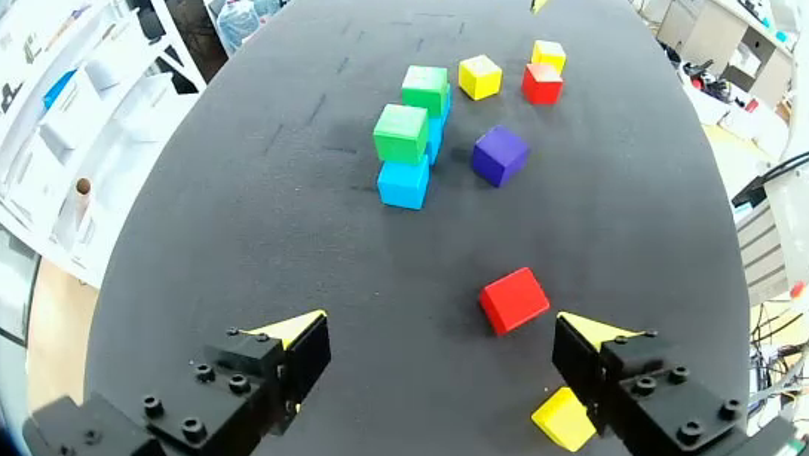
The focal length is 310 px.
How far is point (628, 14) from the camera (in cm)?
45.4
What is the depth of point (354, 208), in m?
0.237
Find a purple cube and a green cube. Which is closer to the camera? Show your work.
Purple cube: pixel (500, 152), depth ~ 22.7 cm
Green cube: pixel (401, 132), depth ~ 19.8 cm
Compare the depths: 19.8 < 22.7
Closer to the camera: green cube
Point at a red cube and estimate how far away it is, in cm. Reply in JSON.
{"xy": [509, 300], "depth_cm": 17.3}
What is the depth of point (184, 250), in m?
0.213
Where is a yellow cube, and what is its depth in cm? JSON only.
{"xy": [480, 76], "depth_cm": 27.4}
